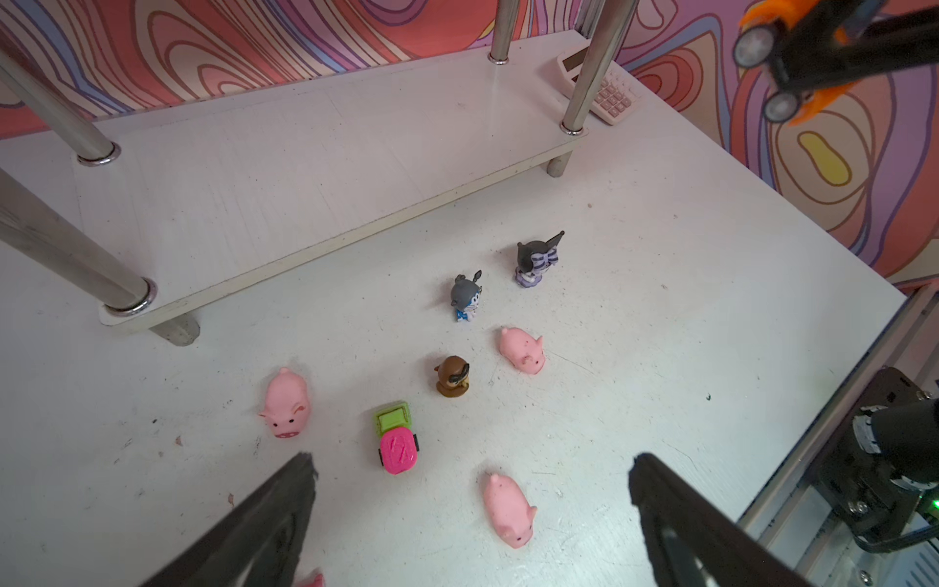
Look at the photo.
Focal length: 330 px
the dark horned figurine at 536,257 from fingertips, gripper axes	right 63 millimeters, down 32 millimeters, forward 235 millimeters
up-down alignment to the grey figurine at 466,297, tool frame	down 59 millimeters
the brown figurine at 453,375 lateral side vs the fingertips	left
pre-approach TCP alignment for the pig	right 29 millimeters, down 157 millimeters
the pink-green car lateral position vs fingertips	left 55 millimeters
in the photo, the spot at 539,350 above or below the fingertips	above
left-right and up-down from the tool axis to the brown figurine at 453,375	left 15 millimeters, down 91 millimeters
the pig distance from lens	241 millimeters
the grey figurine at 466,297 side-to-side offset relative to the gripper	left 5 millimeters
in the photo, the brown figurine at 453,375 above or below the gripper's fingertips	above
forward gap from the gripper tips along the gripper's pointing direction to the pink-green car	108 millimeters
